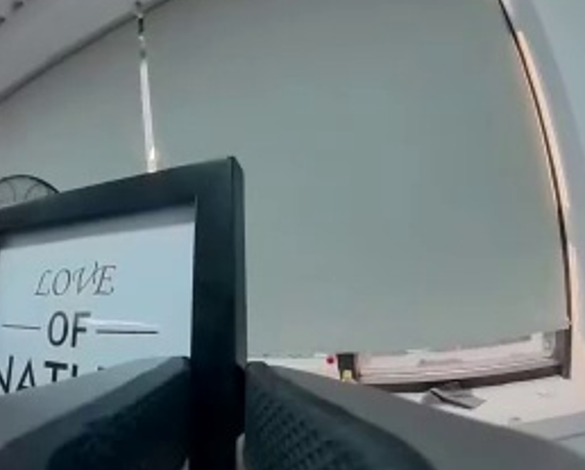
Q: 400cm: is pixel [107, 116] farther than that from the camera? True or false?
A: False.
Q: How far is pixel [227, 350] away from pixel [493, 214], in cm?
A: 169.8cm.
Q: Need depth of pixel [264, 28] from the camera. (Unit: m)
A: 1.730m.
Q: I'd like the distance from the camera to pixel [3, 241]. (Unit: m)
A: 0.127m.
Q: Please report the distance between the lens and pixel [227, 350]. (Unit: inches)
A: 4.5in.
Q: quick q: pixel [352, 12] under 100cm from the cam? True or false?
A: False.
